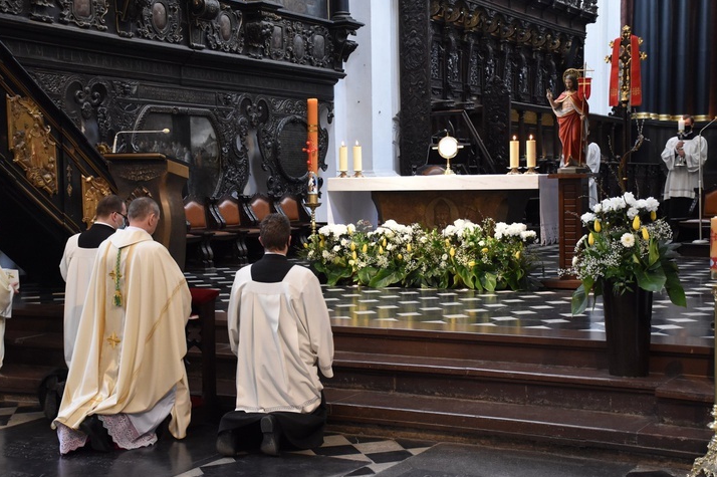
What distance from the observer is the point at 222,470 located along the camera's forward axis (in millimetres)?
5502

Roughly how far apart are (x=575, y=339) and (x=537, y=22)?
53.7 ft

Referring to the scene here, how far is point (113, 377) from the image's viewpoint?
6218 millimetres

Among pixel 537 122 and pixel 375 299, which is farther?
pixel 537 122

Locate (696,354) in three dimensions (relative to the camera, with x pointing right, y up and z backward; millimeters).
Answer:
(2113, -728, -6063)

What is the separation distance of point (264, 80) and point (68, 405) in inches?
371

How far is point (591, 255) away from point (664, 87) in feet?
68.7

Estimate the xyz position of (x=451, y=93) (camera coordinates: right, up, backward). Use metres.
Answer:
(1.77, 2.75, -18.50)

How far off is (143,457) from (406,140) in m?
11.7

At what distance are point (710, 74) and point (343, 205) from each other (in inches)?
659

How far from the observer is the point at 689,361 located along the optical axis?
6102 mm

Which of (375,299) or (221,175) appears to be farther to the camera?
(221,175)

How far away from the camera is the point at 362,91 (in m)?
16.6

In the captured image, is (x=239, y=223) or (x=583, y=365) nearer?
(x=583, y=365)

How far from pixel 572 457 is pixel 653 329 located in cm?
173

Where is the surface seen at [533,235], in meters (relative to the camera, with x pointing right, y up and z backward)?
(1.76, 0.03, -9.73)

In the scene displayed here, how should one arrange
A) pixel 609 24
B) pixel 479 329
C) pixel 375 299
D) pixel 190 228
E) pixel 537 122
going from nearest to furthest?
1. pixel 479 329
2. pixel 375 299
3. pixel 190 228
4. pixel 537 122
5. pixel 609 24

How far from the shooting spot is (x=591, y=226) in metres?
6.75

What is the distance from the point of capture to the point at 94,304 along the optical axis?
6220 mm

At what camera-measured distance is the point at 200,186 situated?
1373 centimetres

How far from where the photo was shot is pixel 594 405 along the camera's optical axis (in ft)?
19.9

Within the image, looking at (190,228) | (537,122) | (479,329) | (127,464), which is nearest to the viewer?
(127,464)

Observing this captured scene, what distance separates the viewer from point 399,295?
31.0ft
